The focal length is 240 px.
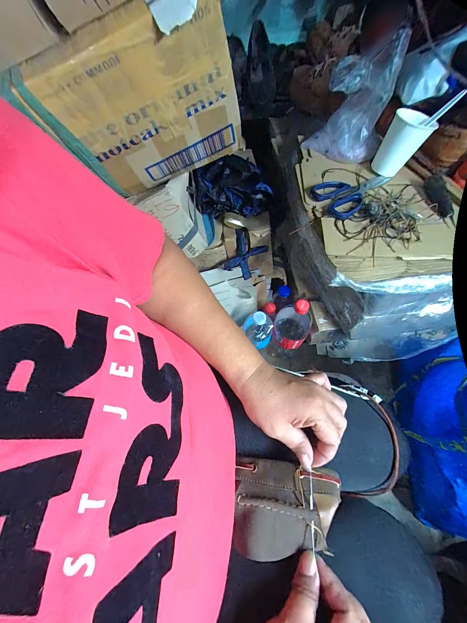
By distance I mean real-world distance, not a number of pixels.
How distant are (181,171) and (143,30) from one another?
191 millimetres

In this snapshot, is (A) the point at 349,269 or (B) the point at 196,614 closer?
(B) the point at 196,614

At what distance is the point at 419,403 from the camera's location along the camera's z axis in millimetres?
515

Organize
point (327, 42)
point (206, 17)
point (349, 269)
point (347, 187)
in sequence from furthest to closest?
point (327, 42) > point (347, 187) > point (349, 269) > point (206, 17)

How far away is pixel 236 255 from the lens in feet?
1.908

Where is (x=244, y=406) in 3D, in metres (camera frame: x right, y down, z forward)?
(0.012, 0.103, 0.263)

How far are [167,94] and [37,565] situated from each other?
0.445m

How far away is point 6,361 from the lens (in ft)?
0.374

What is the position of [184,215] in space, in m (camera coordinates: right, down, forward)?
(-0.094, -0.182, 0.461)

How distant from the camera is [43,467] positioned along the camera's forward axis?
0.112 metres

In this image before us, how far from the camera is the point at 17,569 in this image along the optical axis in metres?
0.099

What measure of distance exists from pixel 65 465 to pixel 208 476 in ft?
0.397

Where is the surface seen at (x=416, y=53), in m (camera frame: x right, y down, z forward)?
(0.344, -0.484, 0.453)

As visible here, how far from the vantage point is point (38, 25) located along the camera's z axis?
0.840 ft

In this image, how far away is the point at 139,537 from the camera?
0.133 m

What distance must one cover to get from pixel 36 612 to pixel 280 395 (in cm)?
19.9

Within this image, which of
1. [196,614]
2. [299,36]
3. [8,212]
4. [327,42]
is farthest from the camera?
[299,36]

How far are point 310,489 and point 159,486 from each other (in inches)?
6.81

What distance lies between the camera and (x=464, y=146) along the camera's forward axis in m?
0.435

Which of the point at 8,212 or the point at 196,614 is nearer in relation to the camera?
the point at 8,212

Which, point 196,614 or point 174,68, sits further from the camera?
point 174,68

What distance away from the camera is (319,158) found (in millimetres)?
498

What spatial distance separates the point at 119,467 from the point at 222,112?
17.77 inches
